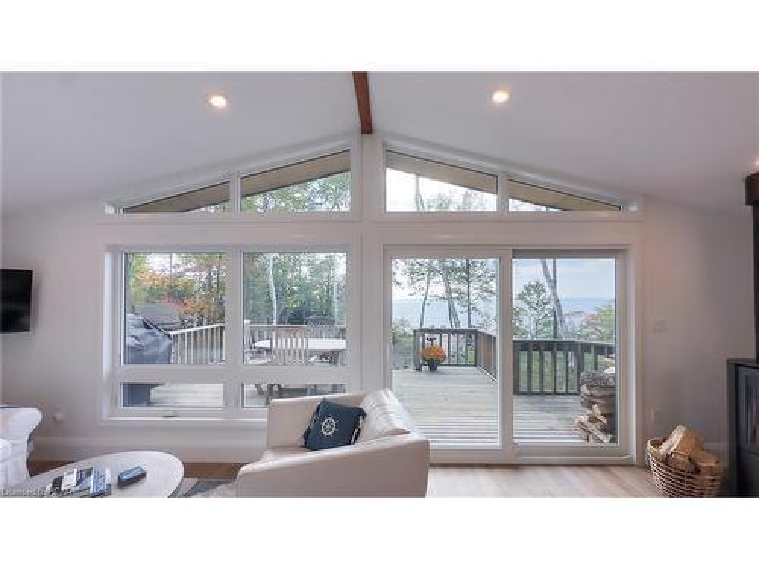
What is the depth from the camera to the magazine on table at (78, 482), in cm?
198.8
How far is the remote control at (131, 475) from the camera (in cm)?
206.2
